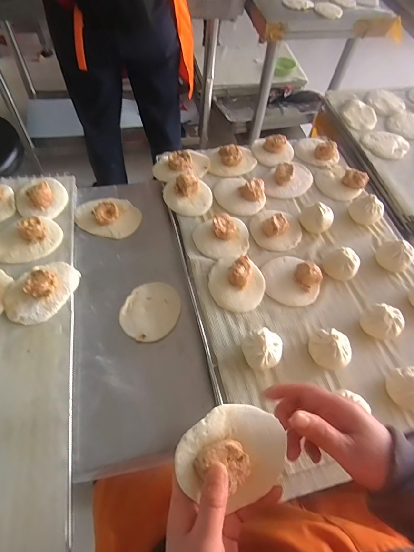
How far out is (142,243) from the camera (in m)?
0.609

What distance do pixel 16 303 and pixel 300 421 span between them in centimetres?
42.5

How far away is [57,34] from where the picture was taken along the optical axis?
936 mm

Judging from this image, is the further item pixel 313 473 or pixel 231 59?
pixel 231 59

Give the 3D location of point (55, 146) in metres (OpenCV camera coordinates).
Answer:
(-0.869, -0.746, 1.910)

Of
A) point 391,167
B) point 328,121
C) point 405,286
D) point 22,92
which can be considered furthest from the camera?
point 22,92

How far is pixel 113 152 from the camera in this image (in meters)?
1.254

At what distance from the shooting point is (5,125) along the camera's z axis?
923 mm

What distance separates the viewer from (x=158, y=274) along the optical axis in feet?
1.920

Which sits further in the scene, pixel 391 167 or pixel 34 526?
pixel 391 167

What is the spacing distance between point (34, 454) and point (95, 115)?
1056 mm

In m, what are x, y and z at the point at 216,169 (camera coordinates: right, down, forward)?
(0.019, -0.211, 0.658)

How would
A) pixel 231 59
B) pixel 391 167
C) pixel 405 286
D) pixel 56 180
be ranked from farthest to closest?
1. pixel 231 59
2. pixel 391 167
3. pixel 56 180
4. pixel 405 286

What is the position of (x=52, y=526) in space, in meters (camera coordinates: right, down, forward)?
(-0.176, 0.286, 0.379)

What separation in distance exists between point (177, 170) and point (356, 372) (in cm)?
46.1

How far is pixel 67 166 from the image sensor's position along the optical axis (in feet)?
6.615

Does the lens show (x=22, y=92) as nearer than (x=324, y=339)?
No

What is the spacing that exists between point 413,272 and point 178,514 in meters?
0.526

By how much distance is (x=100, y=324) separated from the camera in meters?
0.518

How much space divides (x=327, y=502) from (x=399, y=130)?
2.519 ft

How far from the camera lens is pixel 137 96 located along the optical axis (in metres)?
1.158

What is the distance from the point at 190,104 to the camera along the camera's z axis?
1.775m

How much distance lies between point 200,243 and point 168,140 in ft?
2.788
